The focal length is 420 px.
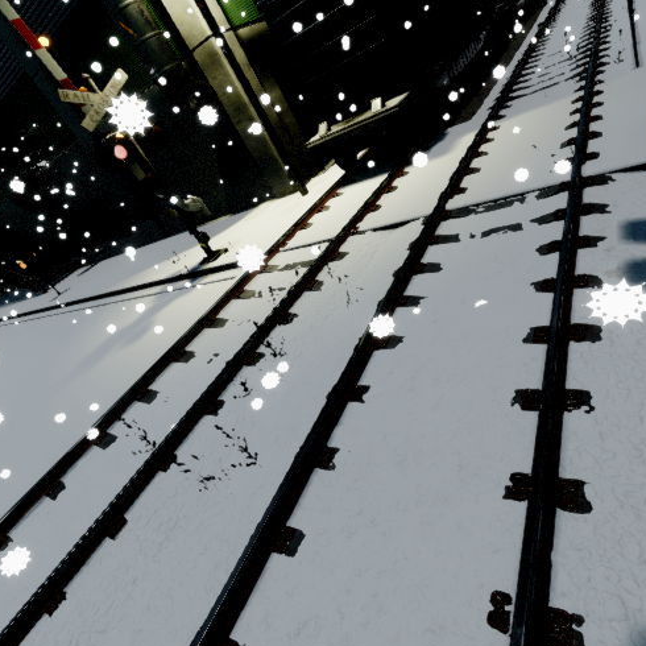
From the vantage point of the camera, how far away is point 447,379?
13.6 ft

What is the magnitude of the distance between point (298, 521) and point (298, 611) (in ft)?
2.26

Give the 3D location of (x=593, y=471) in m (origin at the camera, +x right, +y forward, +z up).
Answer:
(1.85, 2.87, -1.01)

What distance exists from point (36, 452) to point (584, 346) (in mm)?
8970

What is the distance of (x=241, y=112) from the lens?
12694 mm

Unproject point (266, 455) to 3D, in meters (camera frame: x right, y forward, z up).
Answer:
(-0.59, 4.65, -1.40)

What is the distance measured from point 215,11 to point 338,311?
10.7 meters

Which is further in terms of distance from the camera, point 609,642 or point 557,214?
point 557,214

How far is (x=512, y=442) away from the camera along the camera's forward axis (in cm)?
329

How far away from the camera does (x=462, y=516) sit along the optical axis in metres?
3.08

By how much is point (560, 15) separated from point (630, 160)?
58.3 feet

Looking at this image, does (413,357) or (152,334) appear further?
(152,334)

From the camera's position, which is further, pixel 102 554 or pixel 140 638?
pixel 102 554

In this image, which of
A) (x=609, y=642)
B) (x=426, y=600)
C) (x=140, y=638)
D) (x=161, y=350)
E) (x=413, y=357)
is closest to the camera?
(x=609, y=642)

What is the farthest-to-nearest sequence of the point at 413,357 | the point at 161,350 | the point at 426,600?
the point at 161,350 → the point at 413,357 → the point at 426,600

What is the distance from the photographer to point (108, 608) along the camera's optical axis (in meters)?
4.28

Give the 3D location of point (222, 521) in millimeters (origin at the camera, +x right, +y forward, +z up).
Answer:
(-957, 4259, -1892)

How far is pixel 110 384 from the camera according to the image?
9020 mm

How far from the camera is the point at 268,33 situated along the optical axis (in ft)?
44.2

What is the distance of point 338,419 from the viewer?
14.6 feet

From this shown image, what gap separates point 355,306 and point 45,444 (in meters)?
6.40

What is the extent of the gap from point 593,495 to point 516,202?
15.5 feet

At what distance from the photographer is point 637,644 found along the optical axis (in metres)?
2.20
